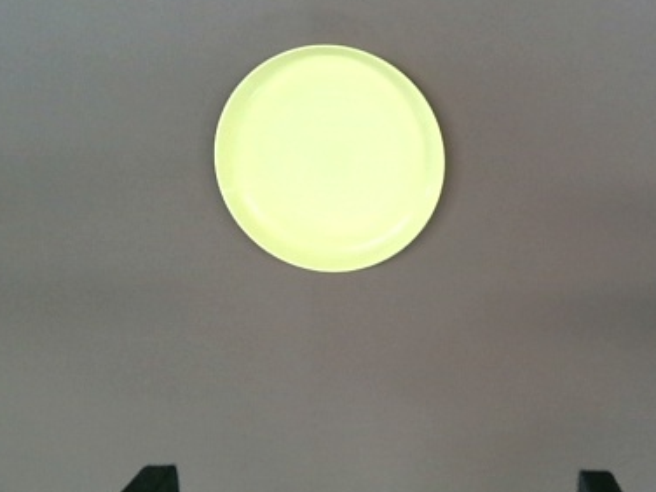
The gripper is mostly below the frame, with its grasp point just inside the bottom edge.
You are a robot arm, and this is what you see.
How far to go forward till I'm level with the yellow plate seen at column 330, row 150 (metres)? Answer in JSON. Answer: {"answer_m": 0.402}
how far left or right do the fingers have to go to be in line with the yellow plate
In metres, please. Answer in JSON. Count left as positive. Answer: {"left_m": 0.067}
